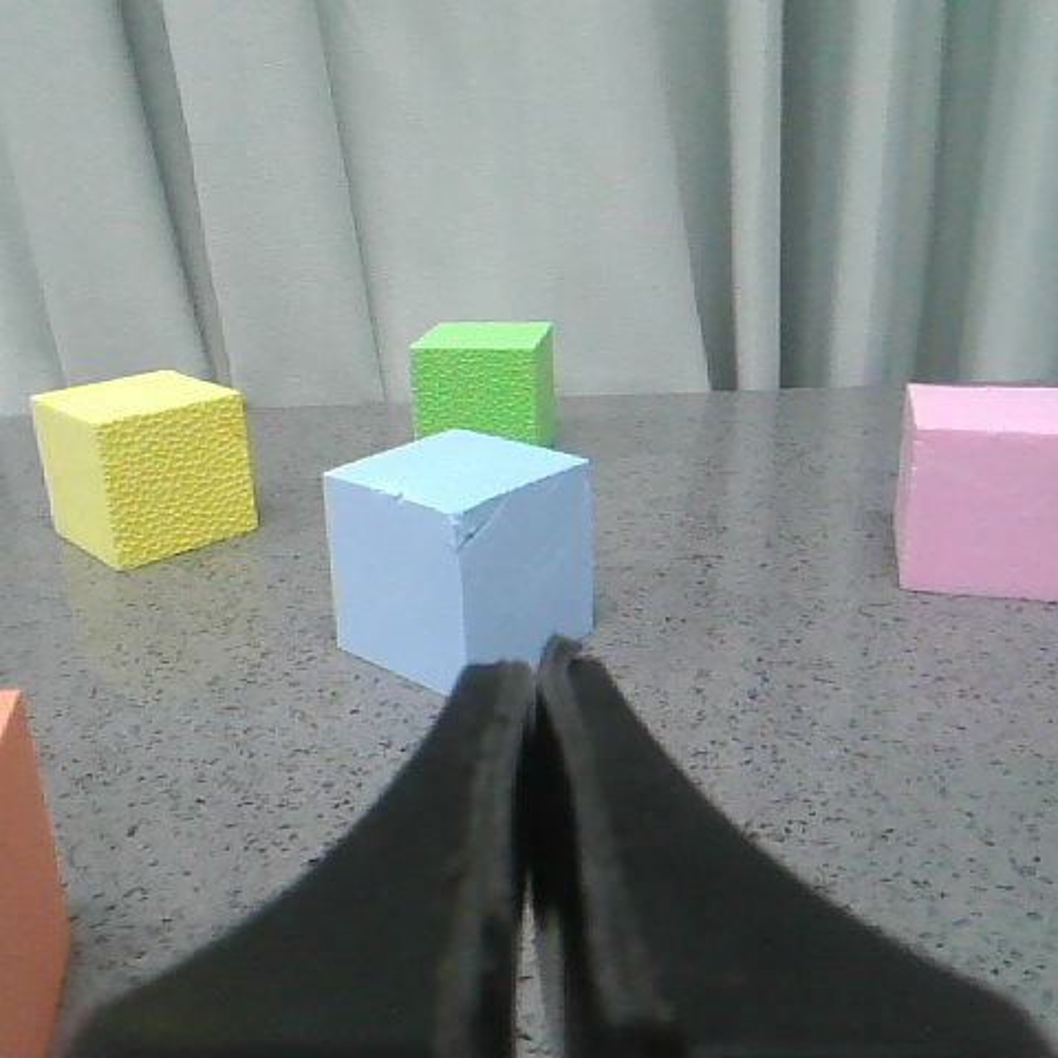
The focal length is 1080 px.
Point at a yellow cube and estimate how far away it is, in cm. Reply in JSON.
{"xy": [144, 452], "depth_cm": 41.1}
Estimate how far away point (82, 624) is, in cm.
37.6
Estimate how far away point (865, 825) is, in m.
0.258
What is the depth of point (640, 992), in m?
0.061
